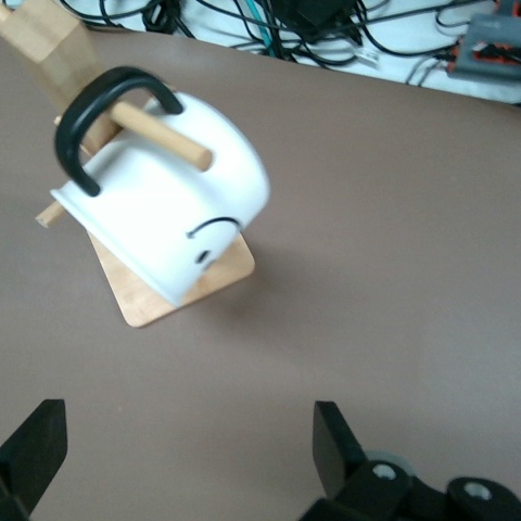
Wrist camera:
Using the camera on my hand, how far up or down is the handle seen at (107,87) from where I point? Use a full sentence. -> The vertical component of the handle seen at (107,87)'s offset from the gripper axis, in the wrist image, is 5.3 in up.
Would the hand remain short of the mug seen at (167,217) following a 4 in forward move along its axis? -> no
Is the mug seen at (167,217) on the gripper's right or left side? Use a full sentence. -> To reach the mug seen at (167,217), the hand has to go left.
